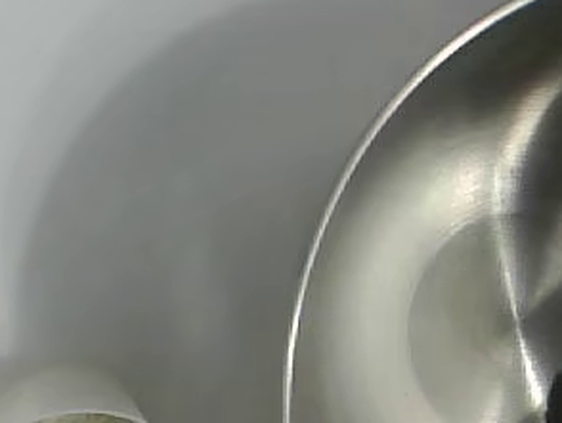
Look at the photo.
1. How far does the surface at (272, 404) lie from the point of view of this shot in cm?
33.1 centimetres
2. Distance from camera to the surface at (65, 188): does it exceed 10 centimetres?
Yes
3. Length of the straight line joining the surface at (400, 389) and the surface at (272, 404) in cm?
4.6 centimetres
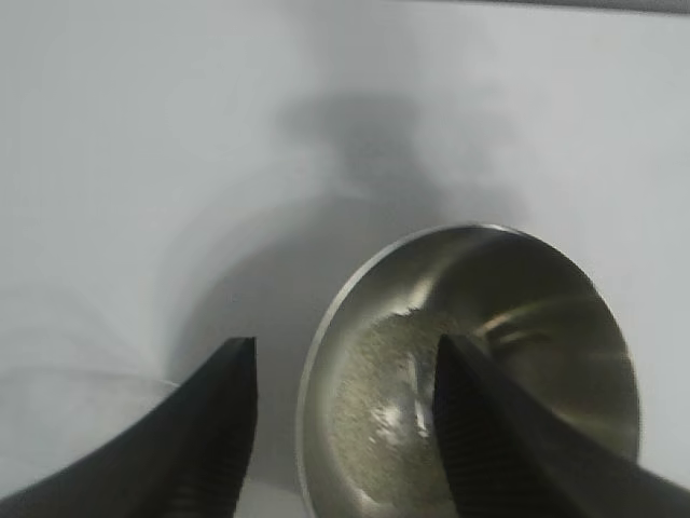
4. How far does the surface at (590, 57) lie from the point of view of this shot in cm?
51.7 centimetres
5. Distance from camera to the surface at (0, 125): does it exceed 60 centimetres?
No
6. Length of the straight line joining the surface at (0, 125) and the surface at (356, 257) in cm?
24.7 centimetres
